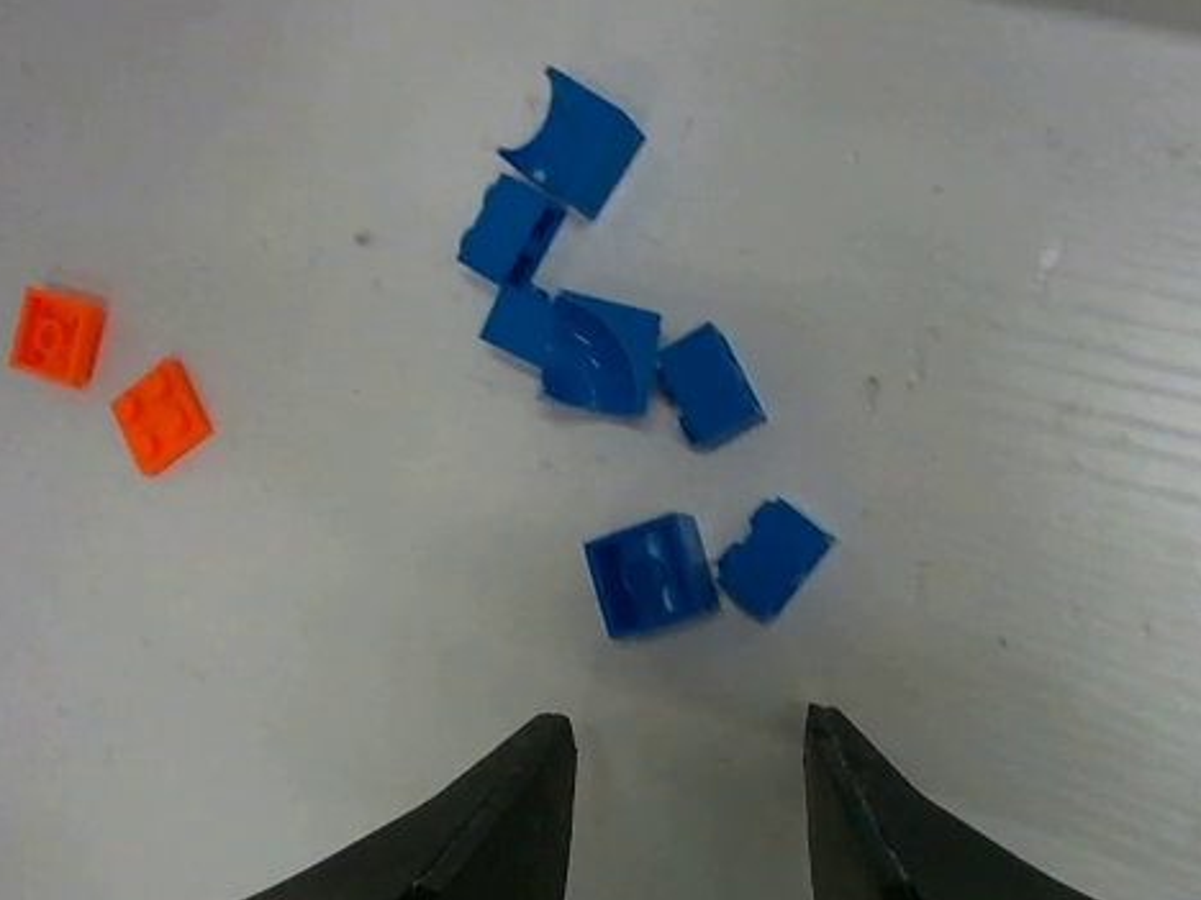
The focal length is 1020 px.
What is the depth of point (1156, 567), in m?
0.14
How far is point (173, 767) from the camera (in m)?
0.19
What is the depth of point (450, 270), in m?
0.17
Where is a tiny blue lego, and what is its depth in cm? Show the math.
Pixel: (653, 580)
Edges: (597, 593), (708, 559)
Apparent size = sqrt((708 - 597)^2 + (593 - 559)^2) = 116 px
Actual size: about 1.7 cm
Depth = focal length * actual size / apparent size = 1020 * 1.7 / 116 = 14.9 cm
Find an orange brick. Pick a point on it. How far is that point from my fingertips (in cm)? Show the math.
Where the fingertips would meet: at (688, 733), depth: about 14.9 cm
Orange brick: at (162, 416), depth: about 18.3 cm
Forward = object depth - fingertip depth = 18.3 - 14.9 = 3.4 cm
Right of the fingertips: about -9.7 cm
Down from the fingertips: about -5.3 cm
Total distance = sqrt(forward^2 + right^2 + down^2) = sqrt(3.4^2 + (-9.7)^2 + (-5.3)^2) = 11.6 cm
